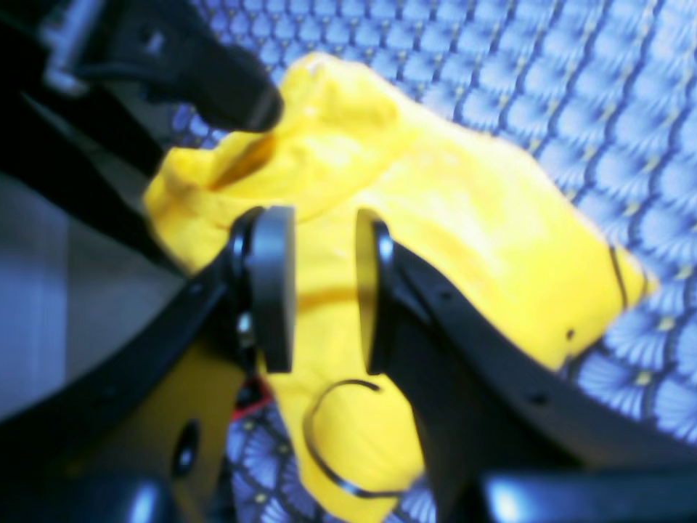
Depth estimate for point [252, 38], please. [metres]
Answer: 0.352 m
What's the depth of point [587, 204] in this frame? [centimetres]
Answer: 21.7 cm
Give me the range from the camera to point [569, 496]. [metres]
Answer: 0.040 m
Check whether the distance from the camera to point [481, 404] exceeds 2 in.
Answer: Yes
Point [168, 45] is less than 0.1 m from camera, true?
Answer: No
